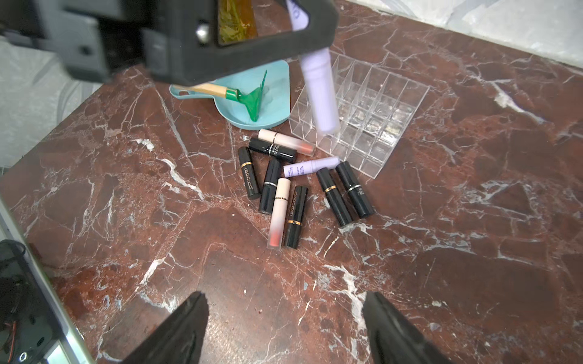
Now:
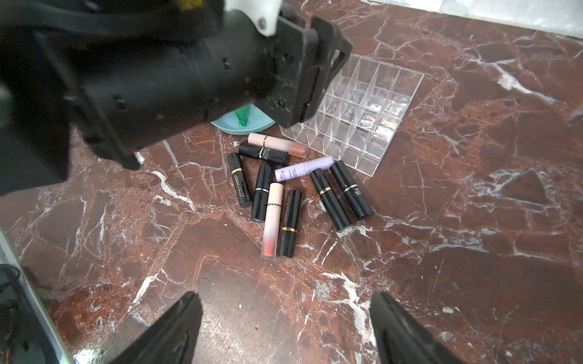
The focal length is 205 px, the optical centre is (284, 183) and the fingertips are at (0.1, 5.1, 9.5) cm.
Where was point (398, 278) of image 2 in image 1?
[393, 272]
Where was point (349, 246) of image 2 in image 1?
[350, 241]
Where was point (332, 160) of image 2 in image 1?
[338, 160]
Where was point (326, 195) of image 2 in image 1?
[331, 193]
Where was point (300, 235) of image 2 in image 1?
[305, 229]
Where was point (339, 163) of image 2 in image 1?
[344, 163]
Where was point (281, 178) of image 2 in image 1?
[289, 174]
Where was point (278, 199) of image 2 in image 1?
[286, 194]
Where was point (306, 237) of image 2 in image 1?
[310, 231]
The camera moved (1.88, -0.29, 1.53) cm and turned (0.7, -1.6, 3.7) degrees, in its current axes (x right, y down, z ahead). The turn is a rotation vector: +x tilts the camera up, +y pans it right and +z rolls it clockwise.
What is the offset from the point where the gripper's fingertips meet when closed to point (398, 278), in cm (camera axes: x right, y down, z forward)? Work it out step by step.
Match in image 1: (393, 272)
Lens distortion: small
With the camera's turn undone = (393, 272) rotated by (-0.7, 1.6, -3.7) degrees = (407, 269)
Shift in x = 407 − 398 = 9 px, too small to triangulate
Depth ≈ 22.6 cm
Right of the camera ≈ 12.6 cm
Down from the camera ≈ 9.7 cm
From the fingertips = (right, down, depth) − fingertips = (12.6, 9.7, 22.6) − (0.1, 5.1, 9.5) = (12.5, 4.6, 13.1) cm
Between the fingers? no
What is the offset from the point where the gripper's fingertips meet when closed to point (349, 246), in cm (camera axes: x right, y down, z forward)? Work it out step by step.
Match in image 1: (350, 241)
Lens distortion: small
With the camera's turn undone = (350, 241) rotated by (-0.7, 1.6, -3.7) degrees = (360, 240)
Shift in x = 360 − 349 = 11 px
Pixels from centre = 360 − 284 = 76 px
Depth = (focal length × move right − pixels from centre × move ahead) / shift = (205 × 1.88 − 76 × 1.53) / 11 = (385.4 − 116.28) / 11 = 269.12 / 11 = 24.5 cm
Right of the camera ≈ 7.8 cm
Down from the camera ≈ 7.0 cm
From the fingertips = (right, down, depth) − fingertips = (7.8, 7.0, 24.5) − (0.1, 5.1, 9.5) = (7.7, 1.9, 15.0) cm
Between the fingers? no
